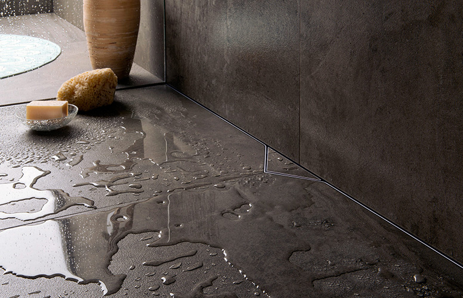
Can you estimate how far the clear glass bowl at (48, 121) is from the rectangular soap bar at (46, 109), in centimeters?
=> Approx. 2.5 centimeters.
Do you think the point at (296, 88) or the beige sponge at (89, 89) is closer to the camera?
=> The point at (296, 88).
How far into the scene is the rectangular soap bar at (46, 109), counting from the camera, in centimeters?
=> Approx. 163.2 centimeters.
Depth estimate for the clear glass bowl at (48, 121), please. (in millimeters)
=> Approx. 1630 millimeters.
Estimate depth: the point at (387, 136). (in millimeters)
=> Approx. 1301 millimeters.
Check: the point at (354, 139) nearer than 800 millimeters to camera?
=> Nope.
